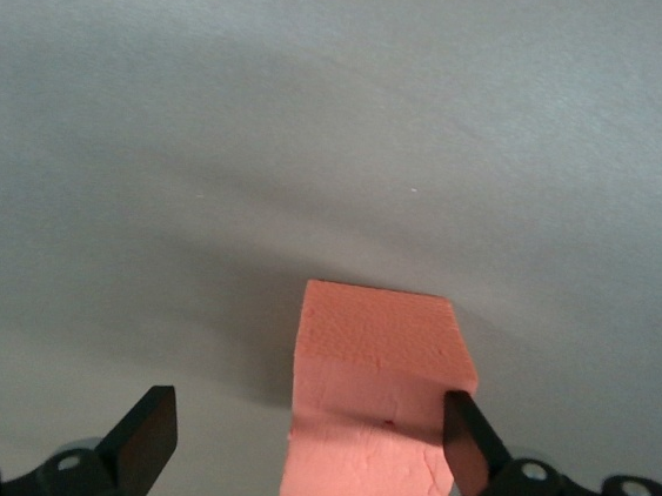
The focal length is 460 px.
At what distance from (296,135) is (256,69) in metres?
0.028

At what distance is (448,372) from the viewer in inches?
5.61

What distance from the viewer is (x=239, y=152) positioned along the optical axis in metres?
0.177

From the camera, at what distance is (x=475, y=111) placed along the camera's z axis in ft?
0.534

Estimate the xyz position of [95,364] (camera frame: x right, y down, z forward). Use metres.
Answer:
(-0.109, 0.054, 0.213)

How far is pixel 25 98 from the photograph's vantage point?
0.179m

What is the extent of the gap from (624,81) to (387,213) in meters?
0.095

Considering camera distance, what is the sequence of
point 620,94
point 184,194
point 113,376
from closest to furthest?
point 620,94, point 184,194, point 113,376

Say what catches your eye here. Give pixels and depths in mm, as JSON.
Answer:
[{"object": "orange block", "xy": [372, 408], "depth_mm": 144}]

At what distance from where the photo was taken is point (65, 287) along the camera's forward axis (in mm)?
202

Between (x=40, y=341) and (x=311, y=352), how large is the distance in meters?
0.147

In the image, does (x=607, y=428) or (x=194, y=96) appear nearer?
(x=194, y=96)

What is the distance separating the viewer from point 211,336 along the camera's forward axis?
0.664ft

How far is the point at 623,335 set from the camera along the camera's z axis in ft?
0.599

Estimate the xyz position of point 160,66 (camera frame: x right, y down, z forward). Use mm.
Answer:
(-64, -68, 170)

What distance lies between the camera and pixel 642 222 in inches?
6.63

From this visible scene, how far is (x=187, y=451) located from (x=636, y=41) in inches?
9.97
